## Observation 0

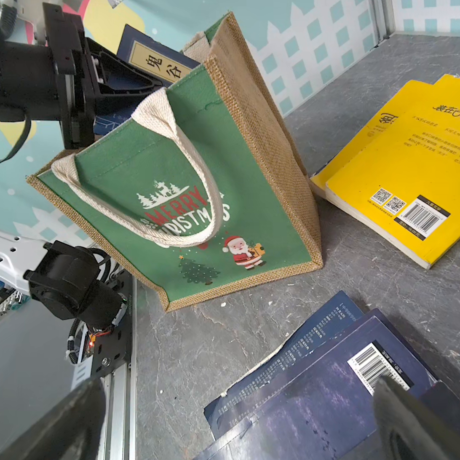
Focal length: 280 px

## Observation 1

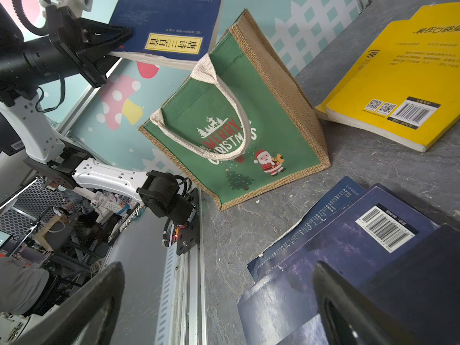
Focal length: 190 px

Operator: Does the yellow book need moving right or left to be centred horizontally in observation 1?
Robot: left
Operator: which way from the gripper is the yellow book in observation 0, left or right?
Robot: right
